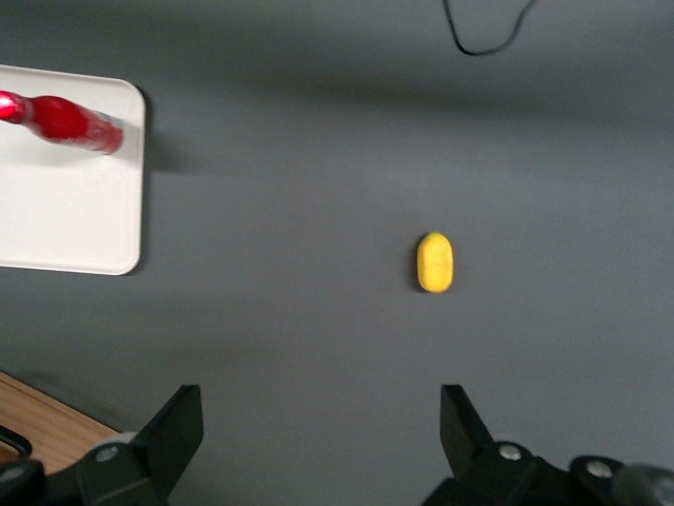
distance from camera to the tray at column 63, row 211 ... 567 mm
range to point column 314, row 53 ... 564 mm
distance camera to point column 438, row 264 ... 572 mm
point column 314, row 53 distance from the tray at column 63, row 211 ... 417 mm
measured depth of point column 514, row 299 ... 639 mm
